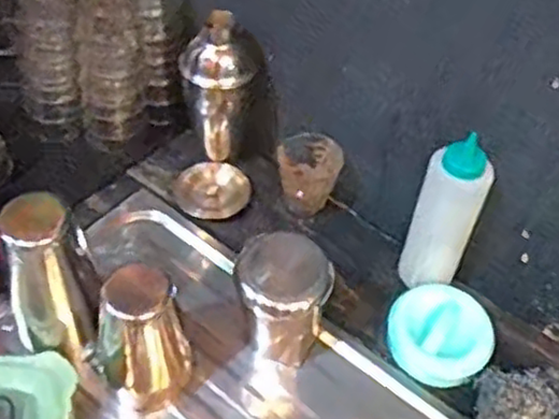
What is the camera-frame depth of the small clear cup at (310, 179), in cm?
83.2
